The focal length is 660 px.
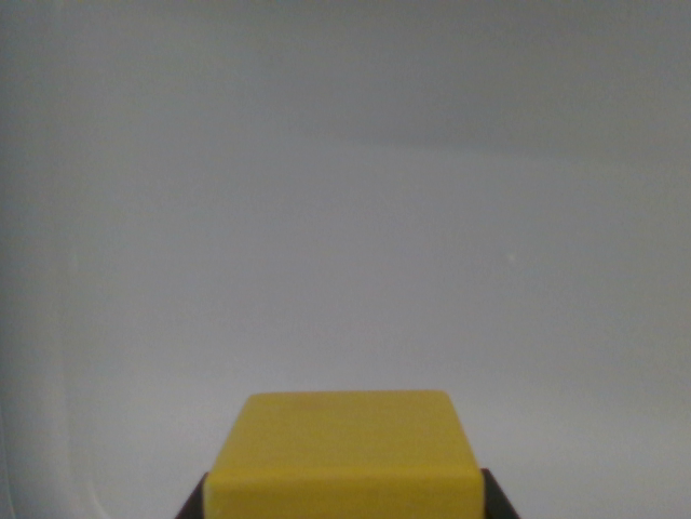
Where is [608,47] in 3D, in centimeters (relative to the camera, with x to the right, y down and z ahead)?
(13.4, -11.4, 34.5)

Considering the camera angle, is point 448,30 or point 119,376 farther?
point 119,376

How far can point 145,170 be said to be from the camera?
14.11 inches

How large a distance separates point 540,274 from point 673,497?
0.150 meters

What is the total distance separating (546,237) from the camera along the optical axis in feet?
1.178

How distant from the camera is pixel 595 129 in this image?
0.351 metres

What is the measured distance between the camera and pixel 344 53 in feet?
1.141

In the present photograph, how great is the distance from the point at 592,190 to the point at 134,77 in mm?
251

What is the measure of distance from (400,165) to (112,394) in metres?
0.206

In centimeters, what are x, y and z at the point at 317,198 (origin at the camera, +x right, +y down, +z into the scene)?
(-1.8, -3.7, 35.9)

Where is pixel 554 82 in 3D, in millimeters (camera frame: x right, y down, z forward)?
(107, -96, 348)

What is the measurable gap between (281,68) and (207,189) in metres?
0.075

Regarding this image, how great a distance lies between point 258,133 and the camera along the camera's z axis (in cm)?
35.5

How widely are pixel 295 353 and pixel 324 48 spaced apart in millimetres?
166

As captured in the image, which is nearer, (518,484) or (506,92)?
(506,92)

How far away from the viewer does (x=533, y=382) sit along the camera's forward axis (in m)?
0.370

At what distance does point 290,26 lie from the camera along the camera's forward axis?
0.346 meters

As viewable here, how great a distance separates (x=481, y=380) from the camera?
0.371m

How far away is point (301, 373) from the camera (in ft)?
1.220

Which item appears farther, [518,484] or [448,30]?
[518,484]

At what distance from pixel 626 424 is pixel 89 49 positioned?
35.5cm
